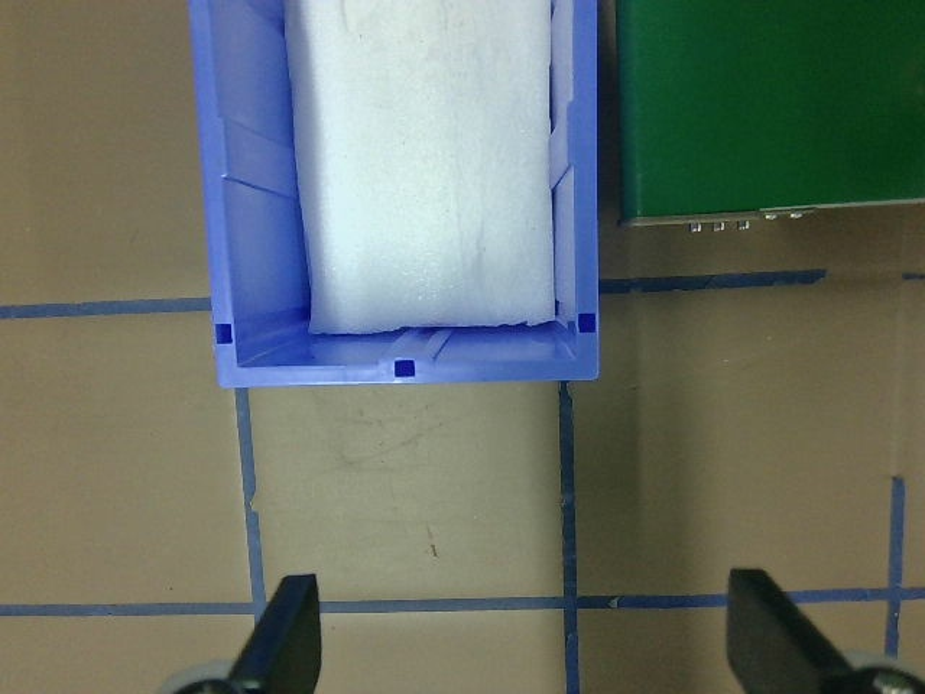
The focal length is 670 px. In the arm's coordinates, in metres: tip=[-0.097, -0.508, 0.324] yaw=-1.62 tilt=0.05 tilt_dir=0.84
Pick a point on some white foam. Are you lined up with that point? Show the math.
White foam: pixel (422, 94)
Going straight down, the gripper lands at: (504, 391)
Gap right in the picture: about -0.050 m
Gap up in the picture: about 0.201 m
Picture right, in the arm's axes = (cos(yaw), sin(yaw)) = (cos(-1.62), sin(-1.62)) = (-0.049, -0.999)
Picture up, in the arm's axes = (-sin(yaw), cos(yaw)) = (0.999, -0.049)
Move = gap right * picture right + gap up * picture up = -0.050 * (-0.049, -0.999) + 0.201 * (0.999, -0.049) = (0.203, 0.040) m
Target = tip + move = (-0.097, -0.508) + (0.203, 0.040) = (0.106, -0.468) m
Length of the move = sqrt(0.203^2 + 0.040^2) = 0.207 m
Lined up (within 0.02 m)? 0.207 >= 0.02, so no
